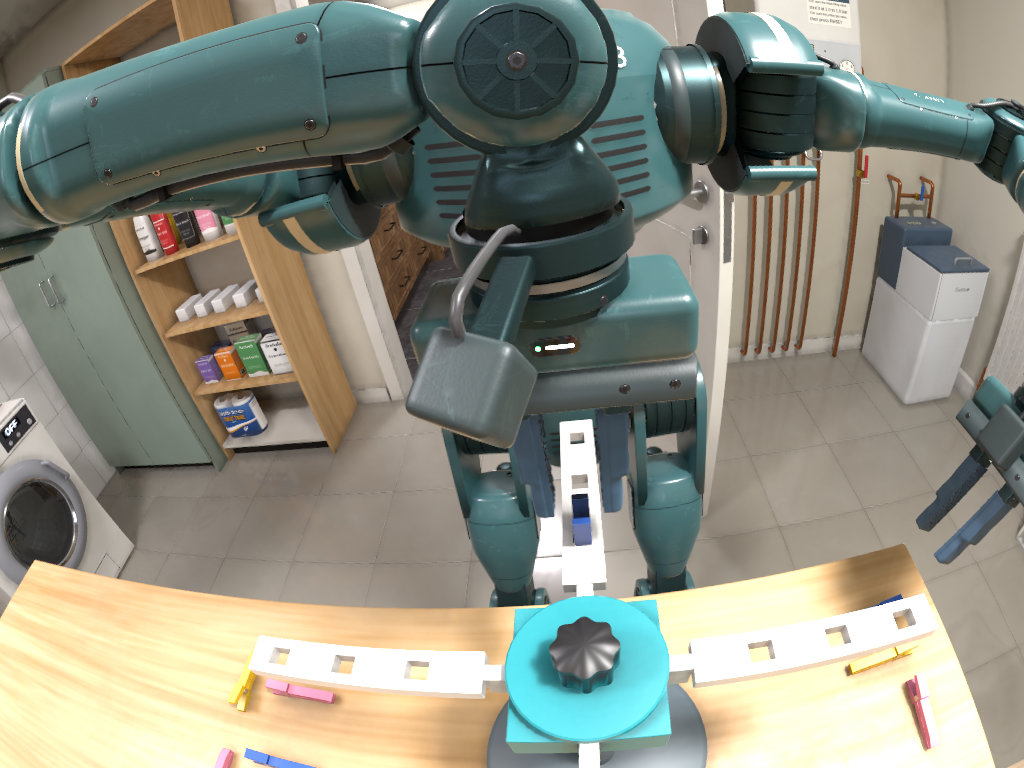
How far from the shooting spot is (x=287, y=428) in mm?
2136

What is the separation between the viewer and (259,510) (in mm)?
1855

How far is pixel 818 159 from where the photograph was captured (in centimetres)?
150.8

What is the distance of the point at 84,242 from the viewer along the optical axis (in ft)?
4.582

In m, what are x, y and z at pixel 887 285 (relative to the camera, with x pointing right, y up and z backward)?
(1.611, 0.423, -1.710)

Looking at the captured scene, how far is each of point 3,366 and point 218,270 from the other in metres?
1.273

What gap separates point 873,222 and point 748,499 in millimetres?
1345

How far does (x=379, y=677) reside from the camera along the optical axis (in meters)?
0.228

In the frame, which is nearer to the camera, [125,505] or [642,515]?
[642,515]

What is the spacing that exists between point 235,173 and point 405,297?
3004 mm

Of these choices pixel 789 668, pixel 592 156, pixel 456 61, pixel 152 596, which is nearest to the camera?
pixel 456 61

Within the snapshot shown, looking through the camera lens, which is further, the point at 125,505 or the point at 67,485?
the point at 125,505

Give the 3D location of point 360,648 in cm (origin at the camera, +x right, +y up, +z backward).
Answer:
(-8.4, -14.7, -24.4)

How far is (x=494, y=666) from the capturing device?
8.89 inches

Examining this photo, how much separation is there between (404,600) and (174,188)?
1.489 m

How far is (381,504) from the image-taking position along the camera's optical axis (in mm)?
1799

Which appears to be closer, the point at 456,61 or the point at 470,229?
the point at 456,61

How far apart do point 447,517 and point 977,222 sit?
2.468m

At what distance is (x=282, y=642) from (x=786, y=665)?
0.277m

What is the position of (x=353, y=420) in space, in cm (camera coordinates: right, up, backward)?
(-74.2, -17.1, -227.0)

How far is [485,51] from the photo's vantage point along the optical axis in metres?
0.118

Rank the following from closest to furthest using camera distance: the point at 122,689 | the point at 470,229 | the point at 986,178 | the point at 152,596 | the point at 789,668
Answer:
the point at 470,229 < the point at 789,668 < the point at 122,689 < the point at 152,596 < the point at 986,178

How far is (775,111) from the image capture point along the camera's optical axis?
35.1 cm
